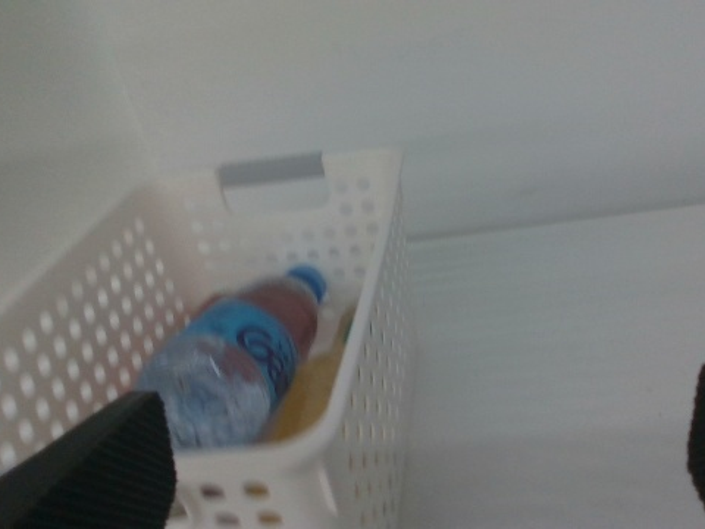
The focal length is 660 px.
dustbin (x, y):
372,338
